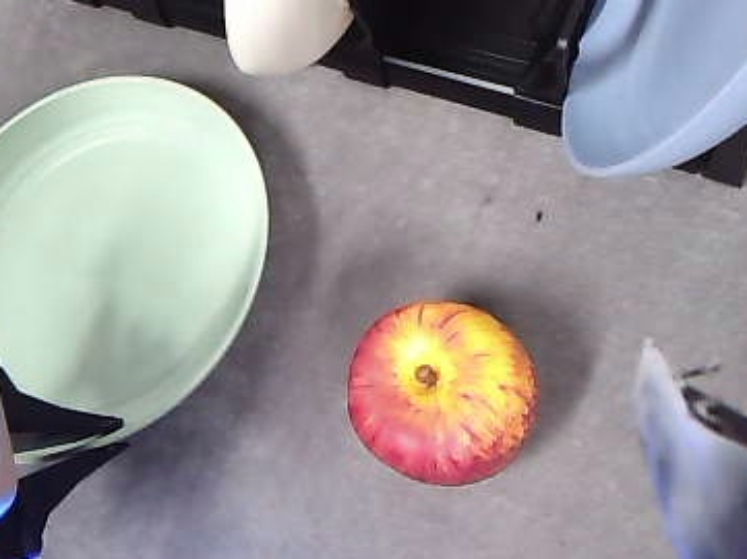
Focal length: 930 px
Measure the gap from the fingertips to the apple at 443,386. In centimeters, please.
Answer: about 21.9 centimeters
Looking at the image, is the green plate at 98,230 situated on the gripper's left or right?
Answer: left
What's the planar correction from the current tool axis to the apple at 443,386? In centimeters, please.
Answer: 4.5 centimeters to the right; 11.2 centimeters down
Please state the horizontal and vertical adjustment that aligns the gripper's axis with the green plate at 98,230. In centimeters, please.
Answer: 11.7 centimeters to the left; 11.2 centimeters down
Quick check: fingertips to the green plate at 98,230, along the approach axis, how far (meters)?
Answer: about 0.334 meters
